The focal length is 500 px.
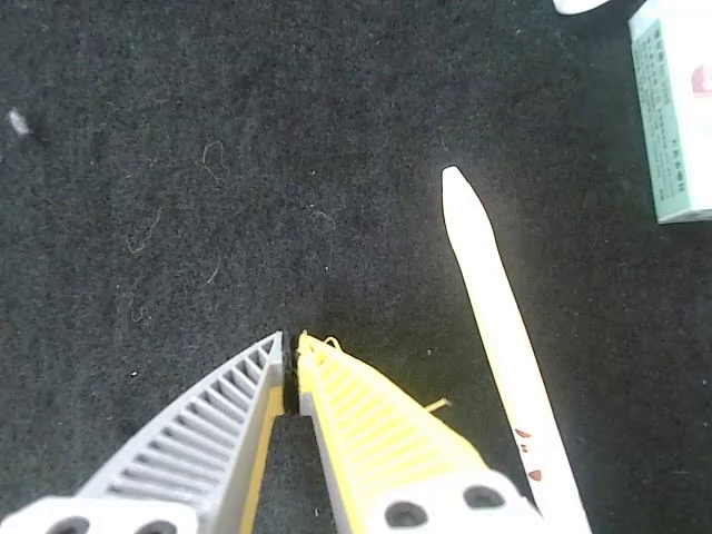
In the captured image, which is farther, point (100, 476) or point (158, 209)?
point (158, 209)

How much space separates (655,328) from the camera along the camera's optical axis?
16.4cm

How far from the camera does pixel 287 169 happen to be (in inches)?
7.05

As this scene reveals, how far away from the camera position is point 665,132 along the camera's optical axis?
161 millimetres

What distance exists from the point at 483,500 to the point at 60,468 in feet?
0.504

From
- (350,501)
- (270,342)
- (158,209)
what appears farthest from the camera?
(158,209)

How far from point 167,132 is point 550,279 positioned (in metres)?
0.143

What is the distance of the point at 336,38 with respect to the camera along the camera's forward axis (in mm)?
184

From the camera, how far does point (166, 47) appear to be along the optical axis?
0.617 feet

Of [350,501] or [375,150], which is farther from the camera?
[375,150]

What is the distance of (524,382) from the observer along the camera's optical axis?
15.0 centimetres

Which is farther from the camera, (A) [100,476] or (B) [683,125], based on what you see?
(B) [683,125]

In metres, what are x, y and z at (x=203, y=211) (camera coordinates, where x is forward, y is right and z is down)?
(0.179, -0.050, -0.017)

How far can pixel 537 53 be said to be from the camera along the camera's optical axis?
6.98 inches

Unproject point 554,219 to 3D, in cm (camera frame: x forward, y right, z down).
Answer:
(17.0, 7.1, -1.4)

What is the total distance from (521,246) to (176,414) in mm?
121

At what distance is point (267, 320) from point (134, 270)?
5.1 centimetres

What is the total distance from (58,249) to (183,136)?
60mm

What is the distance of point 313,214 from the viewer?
0.177m

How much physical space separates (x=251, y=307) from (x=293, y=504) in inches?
2.61

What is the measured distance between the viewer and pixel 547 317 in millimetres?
166

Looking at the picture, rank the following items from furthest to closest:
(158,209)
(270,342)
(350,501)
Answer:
(158,209)
(270,342)
(350,501)

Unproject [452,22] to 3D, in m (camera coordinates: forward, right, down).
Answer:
(0.181, 0.039, -0.085)
